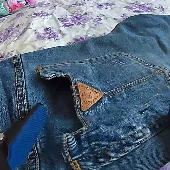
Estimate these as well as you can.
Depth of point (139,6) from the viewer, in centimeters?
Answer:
It's roughly 30.4 centimeters from the lens.
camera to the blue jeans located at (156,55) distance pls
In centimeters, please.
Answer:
Approximately 14.1 centimeters.
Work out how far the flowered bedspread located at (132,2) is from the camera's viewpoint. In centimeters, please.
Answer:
The depth is 32.5 centimeters.
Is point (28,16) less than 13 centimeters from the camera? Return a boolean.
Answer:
False
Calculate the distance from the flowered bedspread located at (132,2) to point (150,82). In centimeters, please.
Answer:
Close to 30.2 centimeters.
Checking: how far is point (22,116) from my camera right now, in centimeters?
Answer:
Its depth is about 10.8 centimeters.
